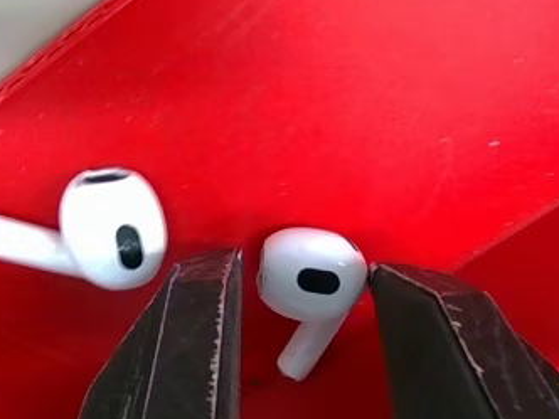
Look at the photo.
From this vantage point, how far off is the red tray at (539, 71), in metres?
about 0.106 m
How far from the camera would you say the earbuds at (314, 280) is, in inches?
about 4.2 in
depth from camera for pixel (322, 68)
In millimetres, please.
about 99 mm
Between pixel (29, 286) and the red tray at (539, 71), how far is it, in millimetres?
about 87 mm
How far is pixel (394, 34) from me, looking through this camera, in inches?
about 3.9 in
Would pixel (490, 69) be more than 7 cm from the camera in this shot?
yes
